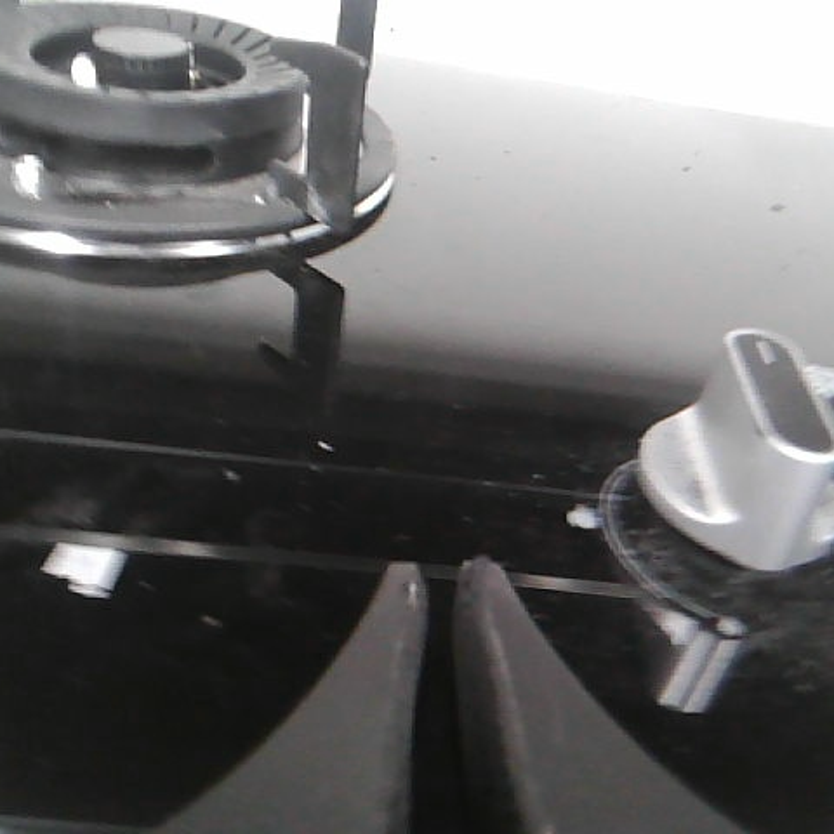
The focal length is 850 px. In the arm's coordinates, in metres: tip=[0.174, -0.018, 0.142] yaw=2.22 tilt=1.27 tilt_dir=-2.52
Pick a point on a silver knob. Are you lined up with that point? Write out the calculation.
Silver knob: at (749, 456)
Going straight down, the gripper lands at: (409, 769)
Gap right in the picture ≈ 0.060 m
Gap up in the picture ≈ 0.049 m
Picture right, in the arm's axes = (cos(yaw), sin(yaw)) = (cos(2.22), sin(2.22)) = (-0.605, 0.797)
Picture up, in the arm's axes = (-sin(yaw), cos(yaw)) = (-0.797, -0.605)
Move = gap right * picture right + gap up * picture up = 0.060 * (-0.605, 0.797) + 0.049 * (-0.797, -0.605) = (-0.075, 0.018) m
Goal = tip + move = (0.174, -0.018) + (-0.075, 0.018) = (0.099, 0.000) m
Length of the move = sqrt((-0.075)^2 + 0.018^2) = 0.077 m
Lined up (within 0.02 m)? 0.077 >= 0.02, so no
